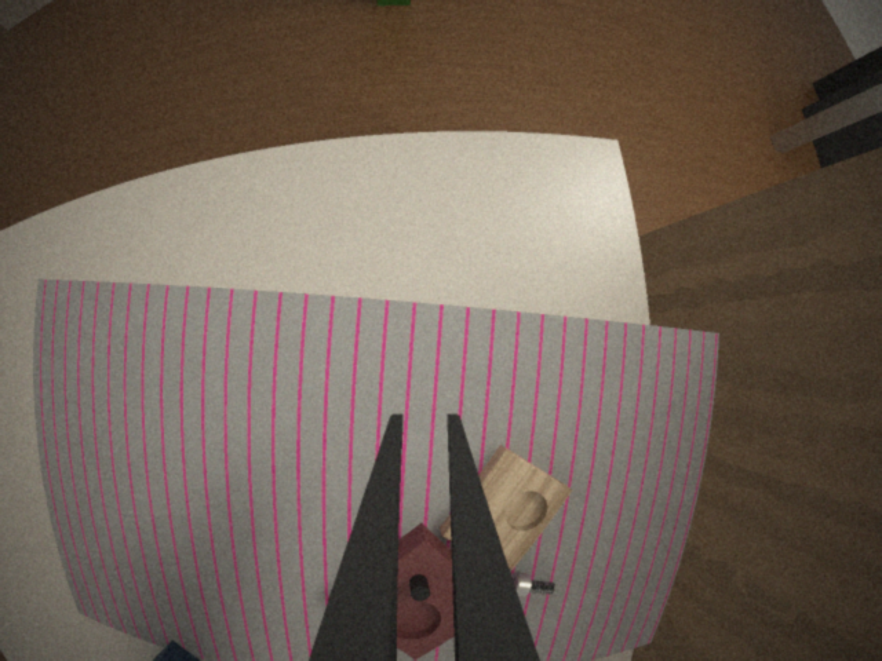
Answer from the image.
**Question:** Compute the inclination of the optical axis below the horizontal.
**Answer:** 82 degrees.

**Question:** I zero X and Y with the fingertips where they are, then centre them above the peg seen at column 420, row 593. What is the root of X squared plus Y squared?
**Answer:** 125 mm.

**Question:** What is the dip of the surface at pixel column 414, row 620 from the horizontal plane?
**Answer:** 0 degrees.

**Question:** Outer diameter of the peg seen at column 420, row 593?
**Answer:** 12 mm.

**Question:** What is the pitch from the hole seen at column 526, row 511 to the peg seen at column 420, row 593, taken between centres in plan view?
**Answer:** 81 mm.

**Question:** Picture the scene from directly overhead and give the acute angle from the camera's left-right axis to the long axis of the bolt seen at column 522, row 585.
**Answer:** 19 degrees.

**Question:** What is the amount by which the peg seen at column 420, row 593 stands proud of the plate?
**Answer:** 13 mm.

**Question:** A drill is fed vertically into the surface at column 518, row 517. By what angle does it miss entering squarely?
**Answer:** 0 degrees.

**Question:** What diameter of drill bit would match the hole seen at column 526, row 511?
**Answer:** 29 mm.

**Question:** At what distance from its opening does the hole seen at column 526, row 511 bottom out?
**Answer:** 7 mm.

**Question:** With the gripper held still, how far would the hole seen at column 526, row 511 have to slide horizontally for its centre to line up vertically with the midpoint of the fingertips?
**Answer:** 114 mm.

